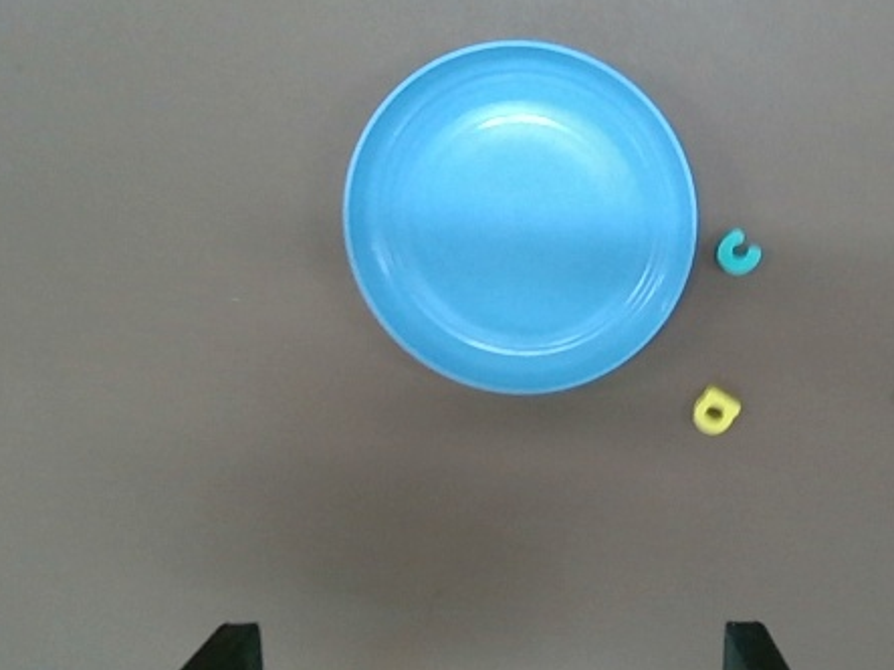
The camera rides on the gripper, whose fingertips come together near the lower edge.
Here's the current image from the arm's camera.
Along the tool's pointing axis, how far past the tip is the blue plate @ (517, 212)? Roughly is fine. 30 centimetres or so.
